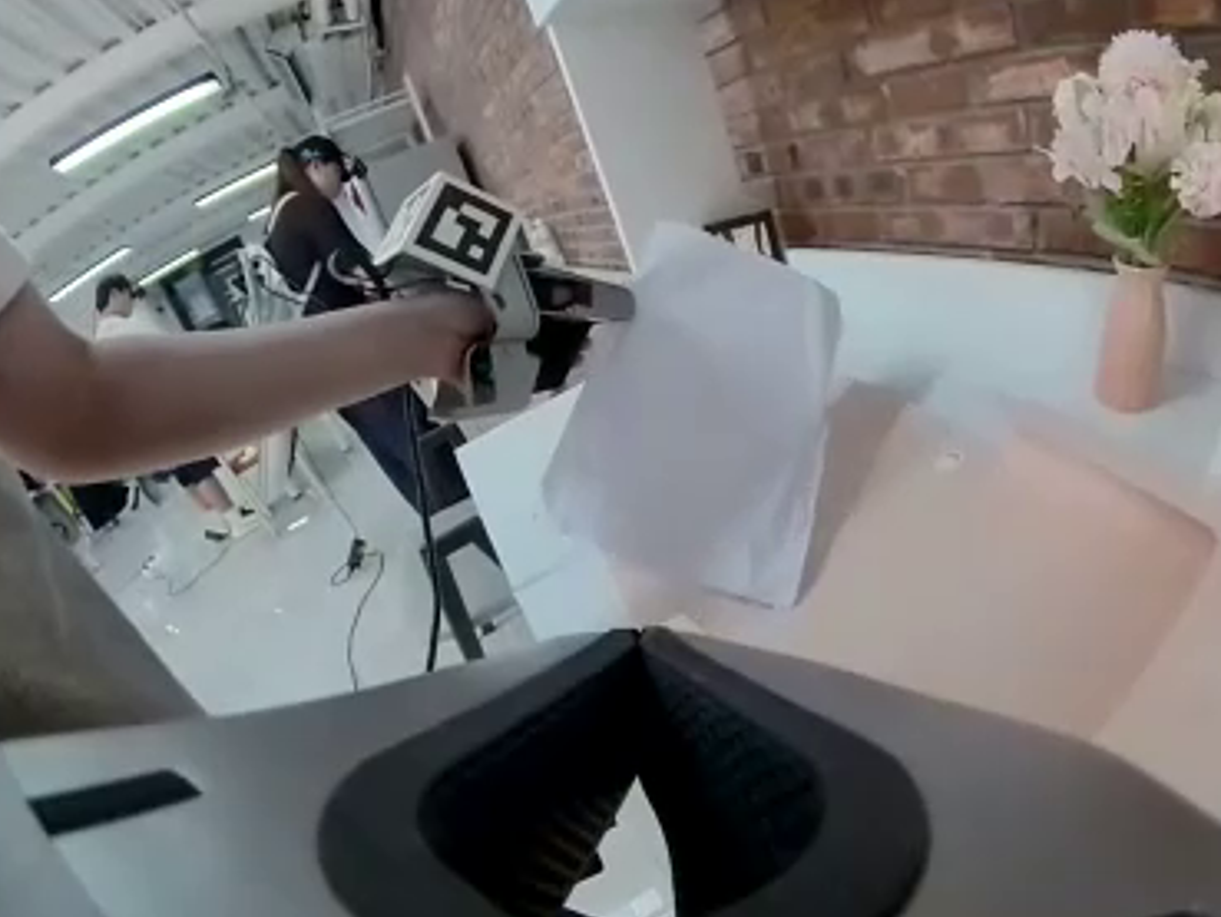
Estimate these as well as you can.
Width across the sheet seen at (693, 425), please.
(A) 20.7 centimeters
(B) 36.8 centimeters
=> (A)
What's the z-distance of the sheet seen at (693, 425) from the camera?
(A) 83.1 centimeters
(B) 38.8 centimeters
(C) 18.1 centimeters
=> (B)
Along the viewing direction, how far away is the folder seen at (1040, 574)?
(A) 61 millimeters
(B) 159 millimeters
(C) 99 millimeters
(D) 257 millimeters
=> (D)
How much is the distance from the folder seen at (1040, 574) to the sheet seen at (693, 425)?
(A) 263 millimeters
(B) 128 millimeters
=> (A)
